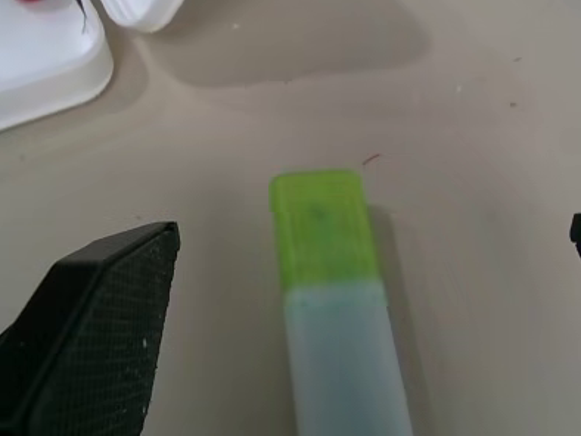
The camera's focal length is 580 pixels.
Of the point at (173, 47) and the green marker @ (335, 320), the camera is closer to the green marker @ (335, 320).
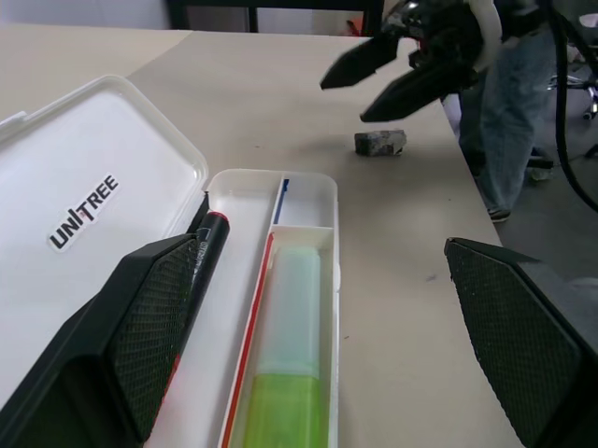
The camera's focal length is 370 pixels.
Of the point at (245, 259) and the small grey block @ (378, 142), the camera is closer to the point at (245, 259).
